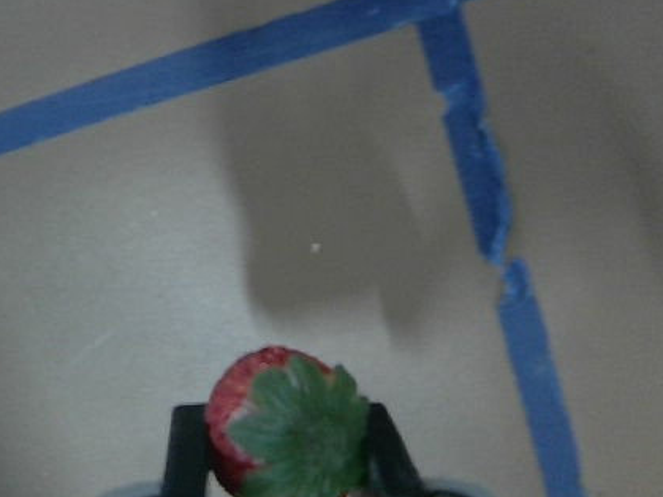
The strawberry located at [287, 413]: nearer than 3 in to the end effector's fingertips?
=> yes
